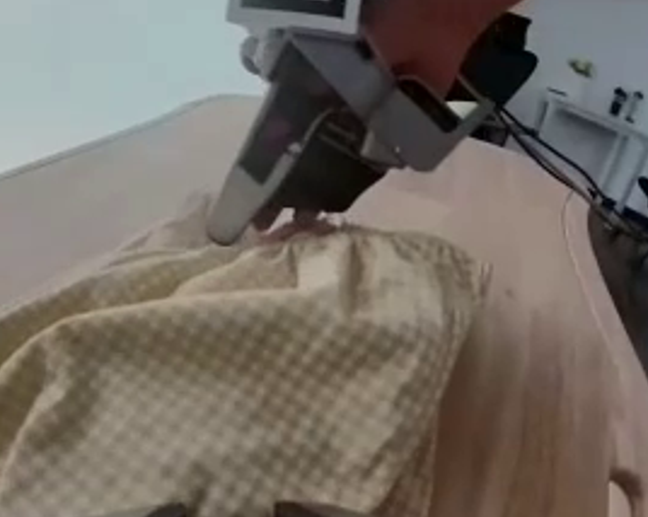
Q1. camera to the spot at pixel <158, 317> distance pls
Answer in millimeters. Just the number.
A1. 123

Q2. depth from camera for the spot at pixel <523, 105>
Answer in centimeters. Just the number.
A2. 257.0

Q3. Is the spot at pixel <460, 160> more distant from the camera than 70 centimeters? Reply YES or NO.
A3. NO

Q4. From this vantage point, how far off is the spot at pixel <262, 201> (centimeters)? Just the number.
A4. 21.0

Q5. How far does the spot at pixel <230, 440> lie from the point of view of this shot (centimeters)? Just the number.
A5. 10.7

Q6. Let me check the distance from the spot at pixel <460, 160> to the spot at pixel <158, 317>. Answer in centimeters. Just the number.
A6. 54.2

